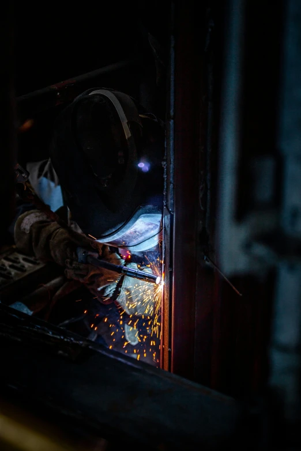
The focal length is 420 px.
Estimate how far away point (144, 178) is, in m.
0.705
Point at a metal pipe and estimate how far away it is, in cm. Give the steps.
Pixel: (63, 90)
Edge pixels: (19, 110), (134, 60)
Size in pixels = sqrt((134 - 19)^2 + (110 - 60)^2) = 125 px
True size: about 28.1 cm
Distance from the camera = focal length * true size / size in pixels = 420 * 28.1 / 125 = 94.4 cm
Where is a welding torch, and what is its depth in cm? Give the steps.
Pixel: (115, 268)
Edge pixels: (76, 252), (160, 281)
Size in pixels = sqrt((160 - 76)^2 + (281 - 252)^2) = 89 px
True size: about 18.3 cm
Distance from the camera = focal length * true size / size in pixels = 420 * 18.3 / 89 = 86.4 cm
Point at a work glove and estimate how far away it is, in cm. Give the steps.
Pixel: (65, 251)
Edge pixels: (17, 220), (116, 285)
Size in pixels = sqrt((116 - 17)^2 + (285 - 220)^2) = 118 px
True size: about 27.7 cm
Distance from the camera = focal length * true size / size in pixels = 420 * 27.7 / 118 = 98.6 cm
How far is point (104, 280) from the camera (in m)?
0.947
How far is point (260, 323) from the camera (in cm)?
49.5
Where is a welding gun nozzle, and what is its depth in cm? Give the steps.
Pixel: (141, 275)
Edge pixels: (122, 269), (160, 281)
Size in pixels = sqrt((160 - 122)^2 + (281 - 269)^2) = 40 px
True size: about 7.4 cm
Distance from the camera = focal length * true size / size in pixels = 420 * 7.4 / 40 = 77.7 cm
